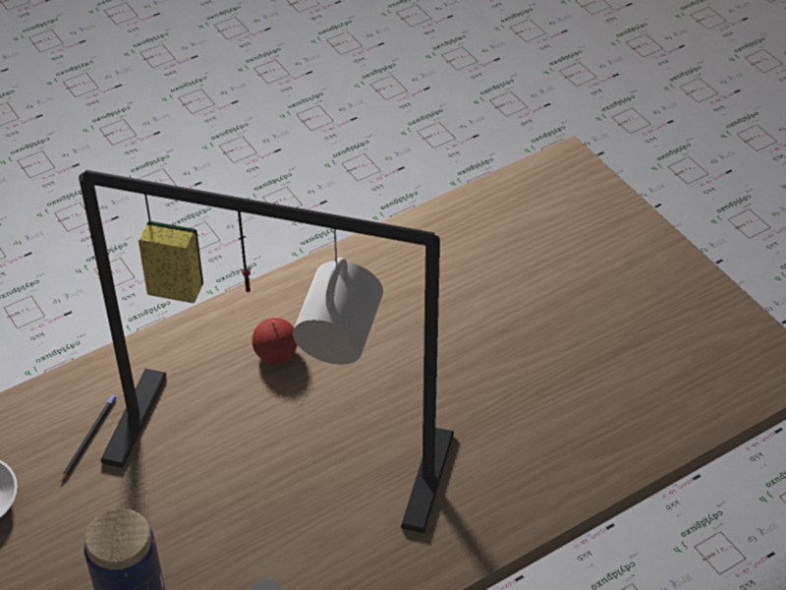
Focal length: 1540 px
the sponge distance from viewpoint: 1.7 m
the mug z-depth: 1.7 m
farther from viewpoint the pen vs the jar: the pen
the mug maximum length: 0.1 m
